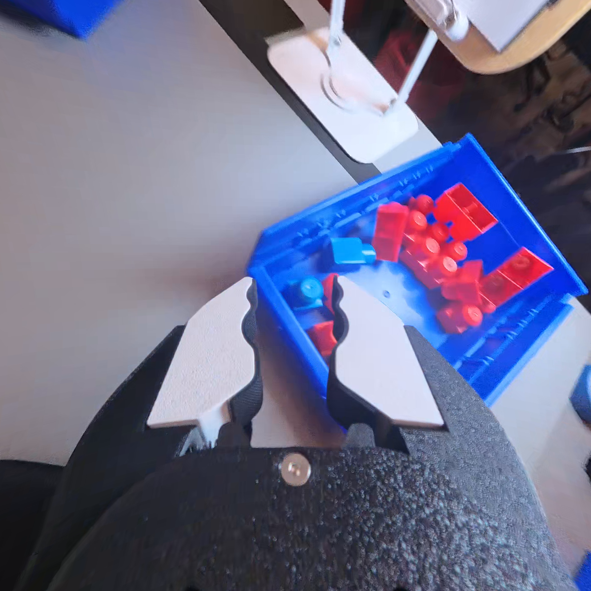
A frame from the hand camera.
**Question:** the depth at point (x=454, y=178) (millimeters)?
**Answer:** Roughly 313 millimeters from the viewpoint.

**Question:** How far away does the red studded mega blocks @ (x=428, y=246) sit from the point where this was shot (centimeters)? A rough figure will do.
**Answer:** 31 centimeters, roughly.

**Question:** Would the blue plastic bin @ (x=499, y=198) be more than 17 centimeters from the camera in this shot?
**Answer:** yes

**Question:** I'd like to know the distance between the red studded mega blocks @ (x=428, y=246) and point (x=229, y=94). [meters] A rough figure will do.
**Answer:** approx 0.34 meters

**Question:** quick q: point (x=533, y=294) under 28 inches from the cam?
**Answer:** yes

